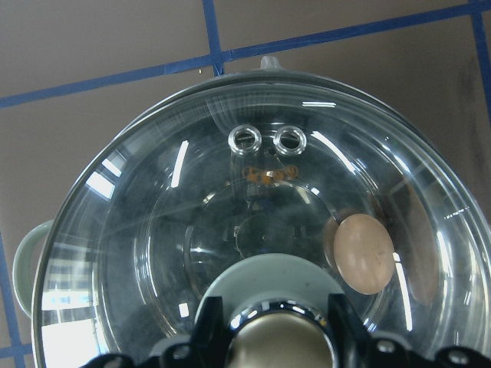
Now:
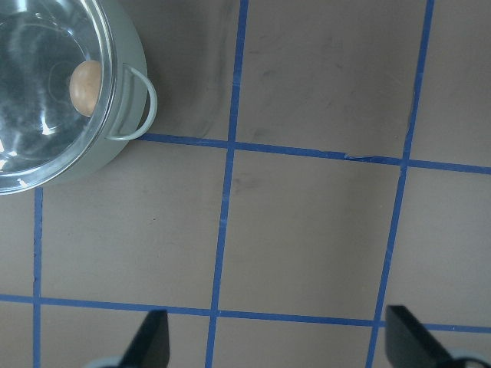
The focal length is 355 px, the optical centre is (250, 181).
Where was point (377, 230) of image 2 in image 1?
out of view
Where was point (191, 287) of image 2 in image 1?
out of view
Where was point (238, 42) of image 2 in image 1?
out of view
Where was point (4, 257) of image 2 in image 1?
out of view
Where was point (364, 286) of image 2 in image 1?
out of view
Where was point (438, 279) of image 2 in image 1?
out of view
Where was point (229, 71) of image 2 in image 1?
out of view
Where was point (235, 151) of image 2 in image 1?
out of view
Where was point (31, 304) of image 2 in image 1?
out of view
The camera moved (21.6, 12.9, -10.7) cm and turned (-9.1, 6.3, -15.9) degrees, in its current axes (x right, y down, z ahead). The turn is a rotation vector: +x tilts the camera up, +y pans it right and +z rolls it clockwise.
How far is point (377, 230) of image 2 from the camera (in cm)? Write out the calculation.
In image 1: out of view, so can't triangulate
Estimated depth ≈ 49.7 cm
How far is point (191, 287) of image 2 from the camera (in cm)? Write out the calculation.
In image 1: out of view, so can't triangulate
Estimated depth ≈ 49.6 cm
